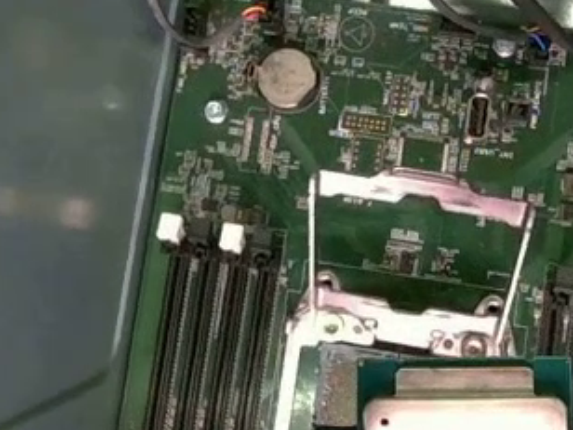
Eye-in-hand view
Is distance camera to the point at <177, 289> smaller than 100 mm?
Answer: no
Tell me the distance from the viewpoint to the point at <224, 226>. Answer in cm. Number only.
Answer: 23.8
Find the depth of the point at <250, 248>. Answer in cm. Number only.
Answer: 24.5
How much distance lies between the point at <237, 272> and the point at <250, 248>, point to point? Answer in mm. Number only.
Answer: 11
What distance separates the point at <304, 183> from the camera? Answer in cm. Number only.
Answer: 25.1
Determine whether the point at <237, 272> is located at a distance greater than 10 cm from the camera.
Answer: yes
